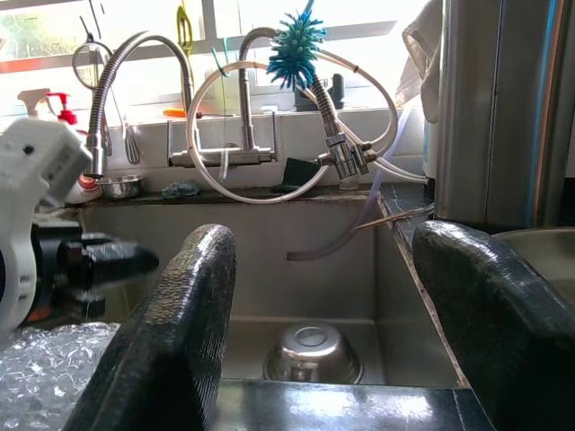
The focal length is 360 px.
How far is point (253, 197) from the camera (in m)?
0.594
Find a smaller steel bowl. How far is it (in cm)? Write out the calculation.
Pixel: (122, 188)
Edges: (102, 190), (141, 185)
Span in pixels = sqrt((141 - 102)^2 + (190 - 185)^2) = 39 px
Actual span: about 7.0 cm
Depth = focal length * actual span / span in pixels = 360 * 7.0 / 39 = 64.6 cm
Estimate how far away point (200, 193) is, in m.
0.627
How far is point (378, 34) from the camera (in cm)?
58.3
